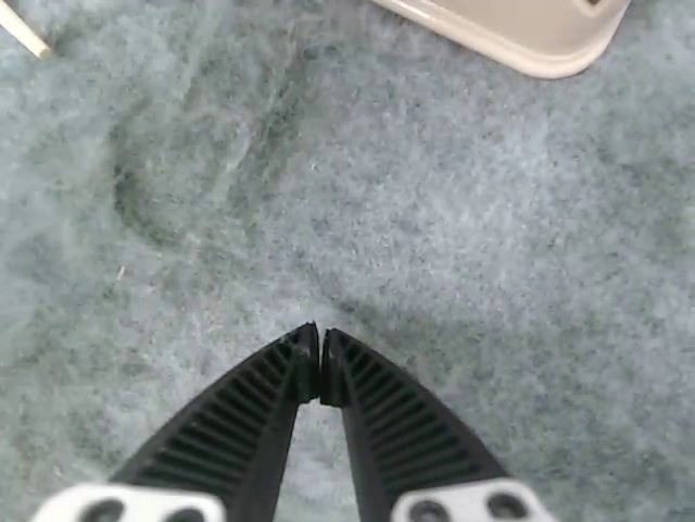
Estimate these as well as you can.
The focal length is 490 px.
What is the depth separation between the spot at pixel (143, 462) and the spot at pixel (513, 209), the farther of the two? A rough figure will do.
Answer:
Roughly 61 mm
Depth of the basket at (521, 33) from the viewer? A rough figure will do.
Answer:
Roughly 137 mm
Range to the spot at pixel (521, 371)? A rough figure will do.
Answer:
Roughly 140 mm
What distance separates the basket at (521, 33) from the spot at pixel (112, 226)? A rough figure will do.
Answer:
Roughly 131 mm
